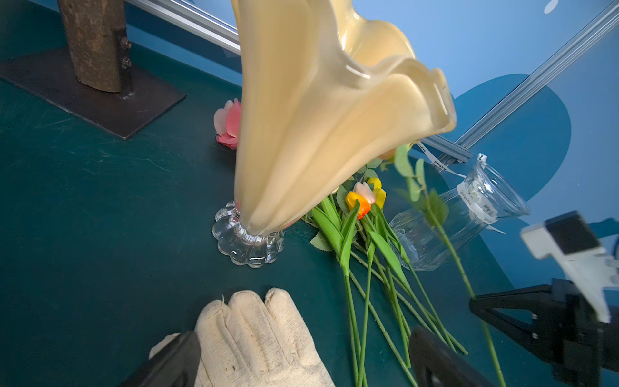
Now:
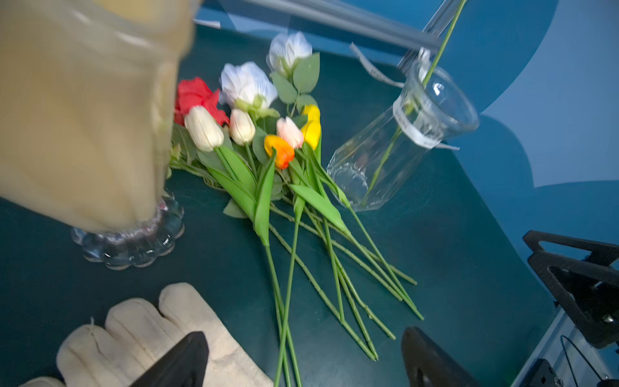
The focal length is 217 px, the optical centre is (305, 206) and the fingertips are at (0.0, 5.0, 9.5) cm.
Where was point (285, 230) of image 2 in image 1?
[355, 271]
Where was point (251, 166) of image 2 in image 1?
[336, 211]
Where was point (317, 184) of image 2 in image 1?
[385, 238]
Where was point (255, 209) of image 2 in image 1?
[342, 243]
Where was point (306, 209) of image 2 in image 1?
[375, 256]
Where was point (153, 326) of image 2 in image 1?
[262, 317]
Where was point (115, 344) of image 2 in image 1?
[235, 324]
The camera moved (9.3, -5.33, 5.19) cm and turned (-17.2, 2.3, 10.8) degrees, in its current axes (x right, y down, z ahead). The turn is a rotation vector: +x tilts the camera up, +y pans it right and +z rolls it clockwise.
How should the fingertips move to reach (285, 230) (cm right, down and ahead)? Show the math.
Match in image 1: (355, 271)
Lens distortion: small
Corrected for the turn = (355, 271) rotated by (17.2, -2.3, -10.8) degrees = (349, 195)
Parallax in x = 349 - 285 = 64 px
Pixels from centre = 349 - 305 = 44 px
Depth = (focal length × move right - pixels from centre × move ahead) / parallax = (217 × 9.3 - 44 × 5.19) / 64 = (2018.1 - 228.36) / 64 = 1789.74 / 64 = 28.0 cm
Right of the camera ≈ -2.7 cm
Down from the camera ≈ 2.9 cm
From the fingertips = (right, down, depth) - fingertips = (-2.7, 2.9, 28.0) - (0.0, 5.0, 9.5) = (-2.7, -2.1, 18.5) cm
Would the fingertips close on that exact spot? no
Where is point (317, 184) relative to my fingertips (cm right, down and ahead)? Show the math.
Match in image 1: (385, 238)
Lens distortion: small
Corrected for the turn = (385, 238) rotated by (17.2, -2.3, -10.8) degrees = (374, 158)
Parallax in x = 374 - 317 = 57 px
Pixels from centre = 374 - 305 = 69 px
Depth = (focal length × move right - pixels from centre × move ahead) / parallax = (217 × 9.3 - 69 × 5.19) / 57 = (2018.1 - 358.11) / 57 = 1659.99 / 57 = 29.1 cm
Right of the camera ≈ 1.5 cm
Down from the camera ≈ -2.6 cm
From the fingertips = (right, down, depth) - fingertips = (1.5, -2.6, 29.1) - (0.0, 5.0, 9.5) = (1.5, -7.6, 19.6) cm
Would the fingertips close on that exact spot? no
